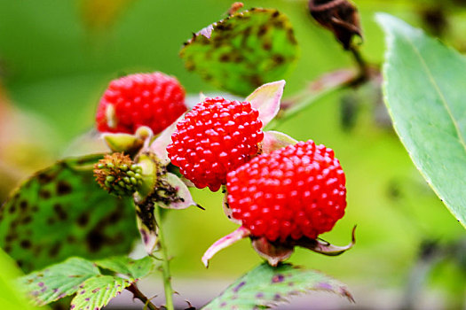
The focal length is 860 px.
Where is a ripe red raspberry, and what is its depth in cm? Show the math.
Location: (288, 192)
Edge pixels: (229, 204), (344, 182)
Size in the image = √((344 - 229)² + (204 - 182)²) = 117 px
Real size ≈ 1.8 cm
Distance = focal length × real size / size in the image = 860 × 1.8 / 117 = 13.2 cm
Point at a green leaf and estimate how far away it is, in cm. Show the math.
Location: (243, 50)
Edge pixels: (185, 64), (295, 38)
Size in the image = √((295 - 185)² + (64 - 38)²) = 113 px
Real size ≈ 2.3 cm
Distance = focal length × real size / size in the image = 860 × 2.3 / 113 = 17.5 cm
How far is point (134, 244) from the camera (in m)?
0.173
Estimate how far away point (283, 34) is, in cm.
17.1
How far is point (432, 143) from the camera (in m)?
0.150
